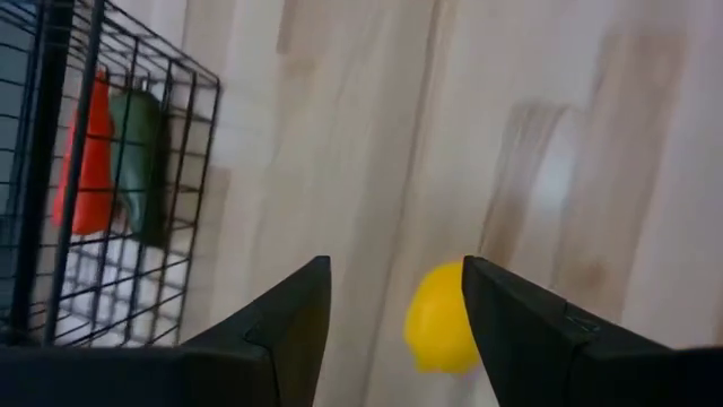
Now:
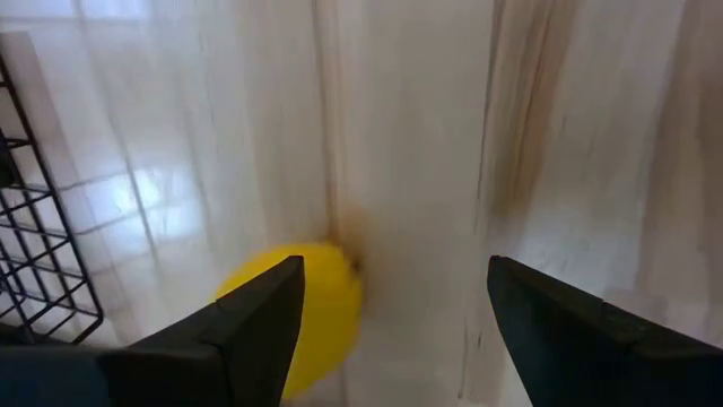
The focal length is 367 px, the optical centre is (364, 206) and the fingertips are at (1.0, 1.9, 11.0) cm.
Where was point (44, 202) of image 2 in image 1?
[178, 263]
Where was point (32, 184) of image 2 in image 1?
[177, 249]
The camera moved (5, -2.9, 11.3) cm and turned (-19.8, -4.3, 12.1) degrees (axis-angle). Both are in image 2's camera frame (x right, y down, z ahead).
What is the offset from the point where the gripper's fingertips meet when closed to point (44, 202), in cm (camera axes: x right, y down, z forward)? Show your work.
In image 1: (178, 263)
Lens distortion: small
With the camera's turn undone = (178, 263) rotated by (19.8, 4.3, -12.1) degrees = (215, 170)
Parallax in x = 215 - 44 = 171 px
Pixels from centre = 215 - 364 = -149 px
Depth = (focal length · move right - pixels from centre · move ahead) / parallax = (367 · 5 - (-149) · 11.3) / 171 = (1835 - (-1683.7)) / 171 = 3518.7 / 171 = 20.6 cm
Right of the camera ≈ -18.2 cm
Down from the camera ≈ -0.2 cm
Offset = (right, down, depth) - fingertips = (-18.2, -0.2, 20.6) - (1.0, 1.9, 11.0) = (-19.2, -2.1, 9.6) cm
Between the fingers? no
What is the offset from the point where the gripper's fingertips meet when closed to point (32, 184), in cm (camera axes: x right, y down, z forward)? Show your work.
In image 1: (177, 249)
Lens distortion: small
With the camera's turn undone = (177, 249) rotated by (19.8, 4.3, -12.1) degrees = (210, 157)
Parallax in x = 210 - 32 = 178 px
Pixels from centre = 210 - 364 = -154 px
Depth = (focal length · move right - pixels from centre · move ahead) / parallax = (367 · 5 - (-154) · 11.3) / 178 = (1835 - (-1740.2)) / 178 = 3575.2 / 178 = 20.1 cm
Right of the camera ≈ -18.5 cm
Down from the camera ≈ -1.2 cm
Offset = (right, down, depth) - fingertips = (-18.5, -1.2, 20.1) - (1.0, 1.9, 11.0) = (-19.5, -3.1, 9.1) cm
Between the fingers? no
